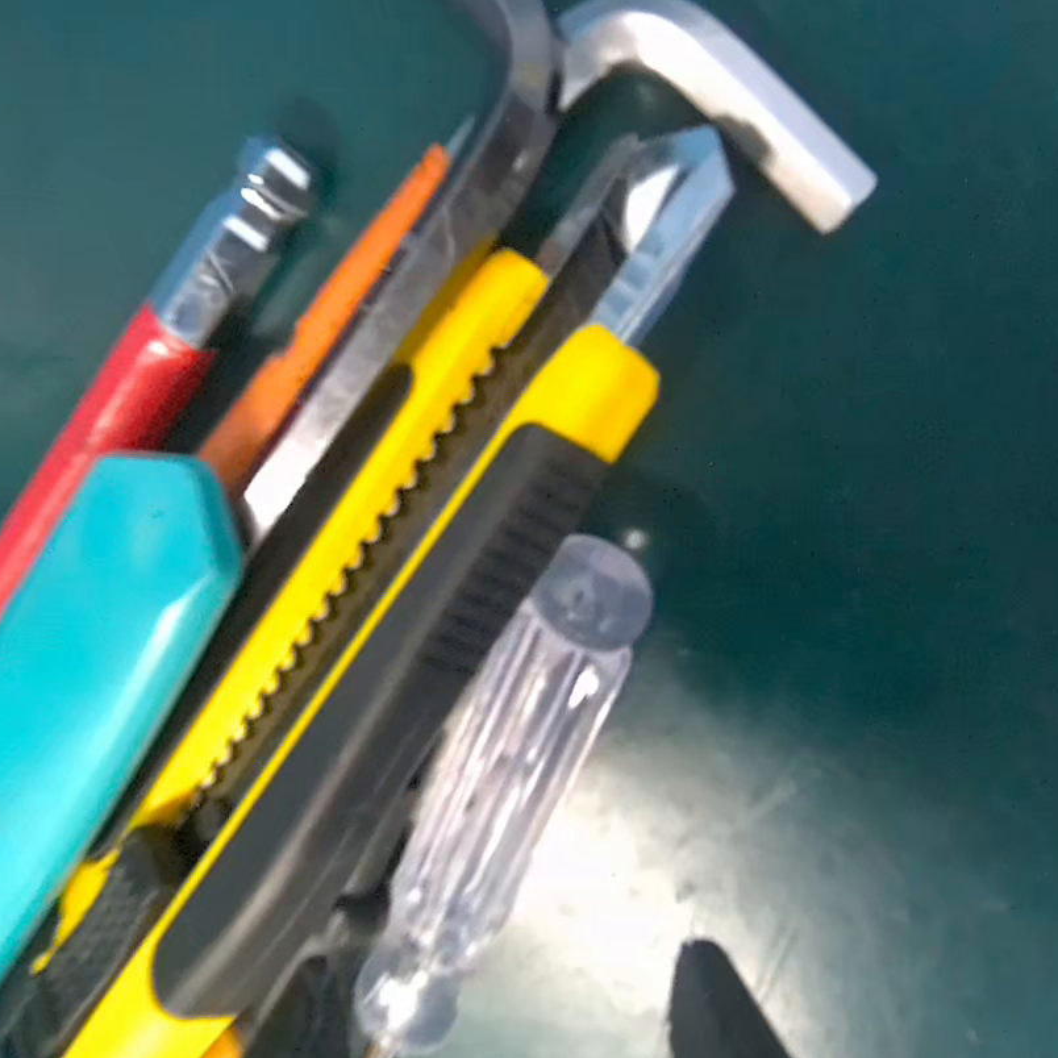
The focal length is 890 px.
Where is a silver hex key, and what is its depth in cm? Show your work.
Pixel: (725, 94)
Edge pixels: (560, 23), (873, 172)
Size in pixels = sqrt((873 - 560)^2 + (172 - 23)^2) = 347 px
Physical size: about 4.1 cm
Depth = focal length * physical size / size in pixels = 890 * 4.1 / 347 = 10.5 cm
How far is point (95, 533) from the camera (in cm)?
11.2
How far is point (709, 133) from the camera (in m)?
0.10
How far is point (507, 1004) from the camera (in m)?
0.14
